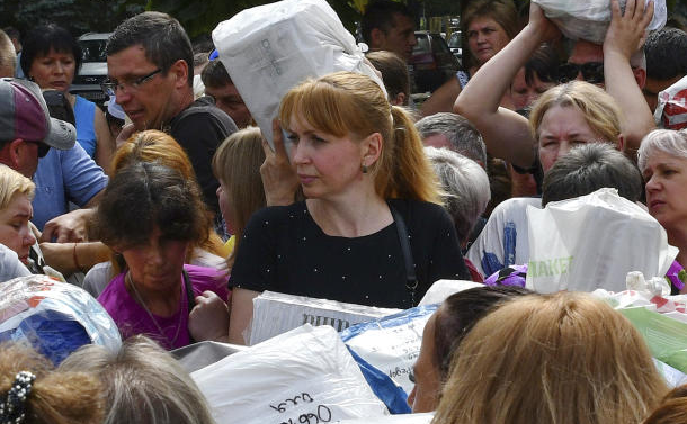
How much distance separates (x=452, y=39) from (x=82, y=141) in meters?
14.3

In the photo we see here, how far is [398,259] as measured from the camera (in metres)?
3.99

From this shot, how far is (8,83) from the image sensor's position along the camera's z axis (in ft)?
16.2

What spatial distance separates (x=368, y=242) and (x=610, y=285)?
2.29 ft

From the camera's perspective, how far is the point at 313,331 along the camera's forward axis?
3.17m

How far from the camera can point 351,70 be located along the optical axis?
4.61 m

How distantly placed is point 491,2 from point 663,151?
2.80 metres

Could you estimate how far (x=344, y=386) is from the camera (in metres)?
3.08

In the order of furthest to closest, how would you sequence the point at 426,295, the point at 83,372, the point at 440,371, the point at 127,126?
the point at 127,126 → the point at 426,295 → the point at 440,371 → the point at 83,372

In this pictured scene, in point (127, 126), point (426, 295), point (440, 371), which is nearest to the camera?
point (440, 371)

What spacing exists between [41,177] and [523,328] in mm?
3470

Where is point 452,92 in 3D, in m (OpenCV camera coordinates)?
(0.56, -0.62, 7.26)

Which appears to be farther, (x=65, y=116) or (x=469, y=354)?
(x=65, y=116)

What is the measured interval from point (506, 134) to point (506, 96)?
144cm

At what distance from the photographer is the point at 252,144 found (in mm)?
4613

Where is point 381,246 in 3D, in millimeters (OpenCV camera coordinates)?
(108, 100, 4005)

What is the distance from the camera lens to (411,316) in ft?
11.3

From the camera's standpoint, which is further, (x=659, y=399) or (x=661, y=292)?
(x=661, y=292)

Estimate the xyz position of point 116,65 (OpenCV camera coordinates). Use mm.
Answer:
(-936, -603, 5762)

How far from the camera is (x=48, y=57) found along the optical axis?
7507 mm

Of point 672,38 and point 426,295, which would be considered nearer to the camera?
point 426,295

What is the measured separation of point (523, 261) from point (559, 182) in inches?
13.2
